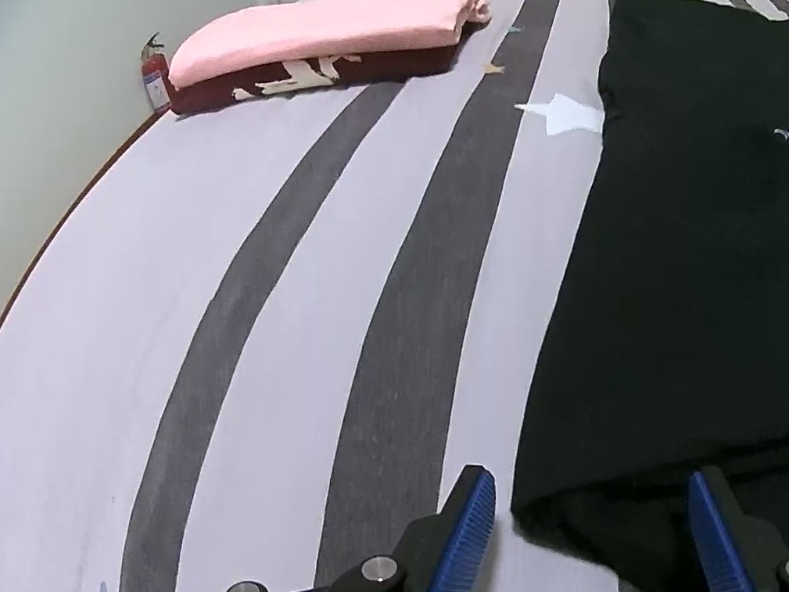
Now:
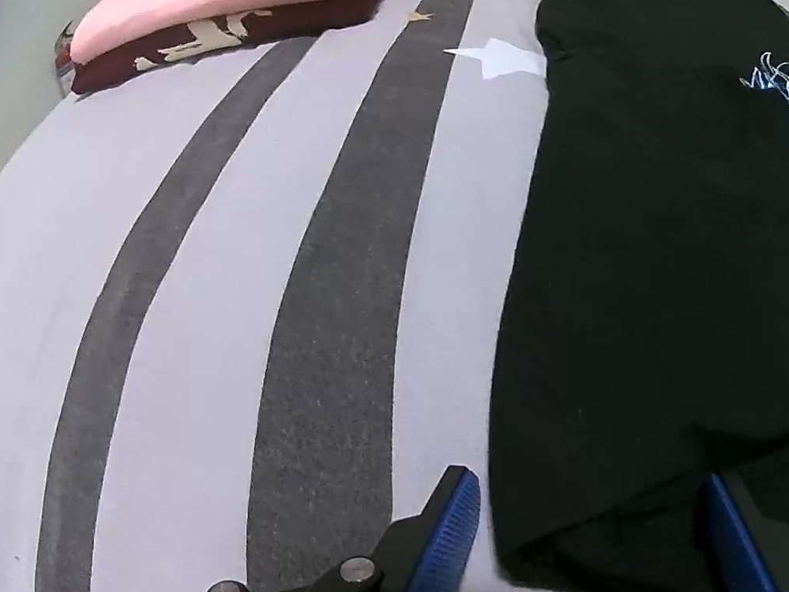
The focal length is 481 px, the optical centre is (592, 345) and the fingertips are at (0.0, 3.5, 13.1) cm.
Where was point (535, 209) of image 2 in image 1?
[575, 258]
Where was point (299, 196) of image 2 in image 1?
[386, 233]
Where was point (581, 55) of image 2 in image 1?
[634, 113]
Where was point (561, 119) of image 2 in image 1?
[610, 174]
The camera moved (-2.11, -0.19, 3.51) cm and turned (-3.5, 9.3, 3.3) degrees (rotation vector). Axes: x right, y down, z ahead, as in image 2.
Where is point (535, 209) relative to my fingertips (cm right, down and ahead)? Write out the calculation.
Match in image 1: (575, 258)
Lens distortion: small
Corrected for the turn = (575, 258) rotated by (3.5, -9.3, -3.3) degrees = (489, 229)
Shift in x = 489 - 535 = -46 px
Pixels from centre = 489 - 592 = -103 px
Depth = (focal length × move right - pixels from centre × move ahead) / shift = (481 × (-2.11) - (-103) × 3.51) / (-46) = (-1014.91 - (-361.53)) / (-46) = -653.38 / (-46) = 14.2 cm
Right of the camera = (x - centre x) × depth / focal length = (535 - 592) × 14.2 / 481 = -1.7 cm
Down from the camera = (y - centre y) × depth / focal length = (209 - 345) × 14.2 / 481 = -4.0 cm
From the fingertips = (right, down, depth) - fingertips = (-1.7, -4.0, 14.2) - (0.0, 3.5, 13.1) = (-1.7, -7.5, 1.1) cm
Is that point where the fingertips would close? no
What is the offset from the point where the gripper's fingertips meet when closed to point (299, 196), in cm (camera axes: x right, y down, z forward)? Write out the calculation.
Match in image 1: (386, 233)
Lens distortion: too large to triangulate
Depth by eye ≈ 15.2 cm
Right of the camera ≈ -11.2 cm
Down from the camera ≈ -5.7 cm
From the fingertips = (right, down, depth) - fingertips = (-11.2, -5.7, 15.2) - (0.0, 3.5, 13.1) = (-11.2, -9.2, 2.1) cm
Is that point where the fingertips would close? no
